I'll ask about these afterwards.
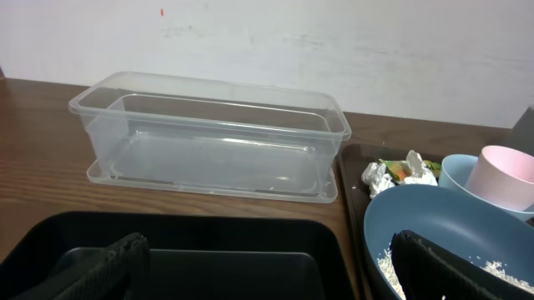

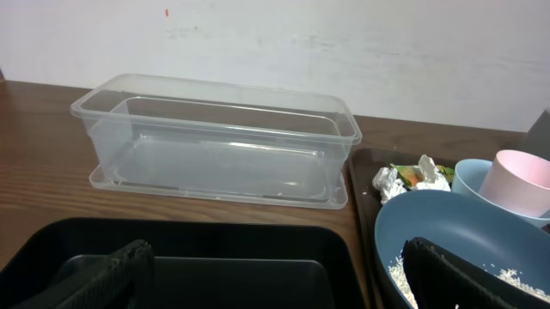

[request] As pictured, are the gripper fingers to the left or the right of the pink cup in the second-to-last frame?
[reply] left
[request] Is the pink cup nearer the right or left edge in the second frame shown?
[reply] right
